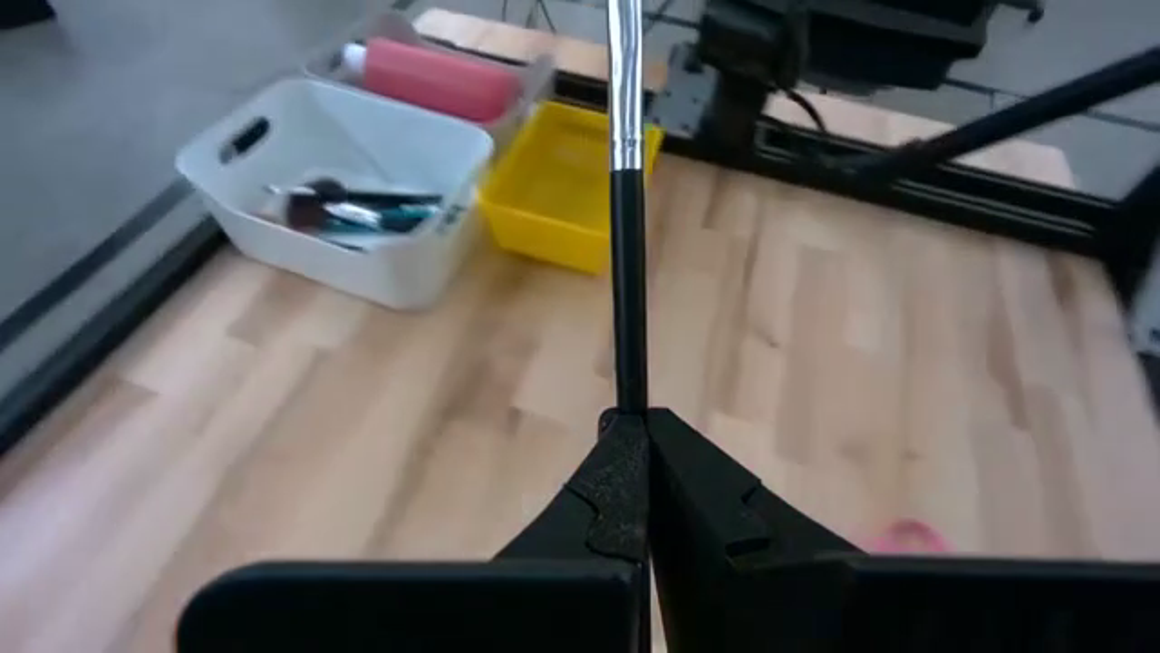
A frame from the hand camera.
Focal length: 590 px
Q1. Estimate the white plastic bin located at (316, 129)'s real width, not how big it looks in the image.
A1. I'd put it at 0.216 m.

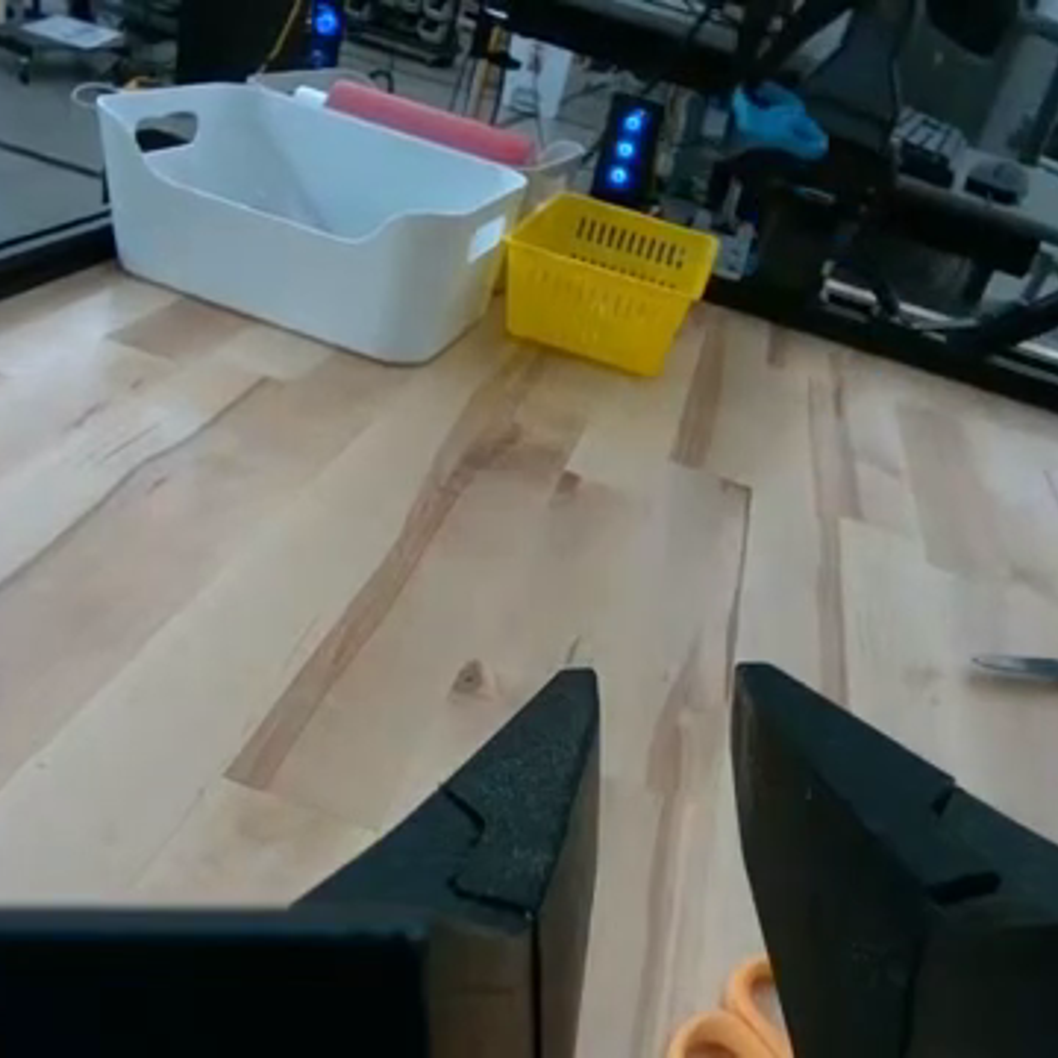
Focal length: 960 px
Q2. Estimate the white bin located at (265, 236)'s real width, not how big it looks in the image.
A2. I'd put it at 0.202 m.

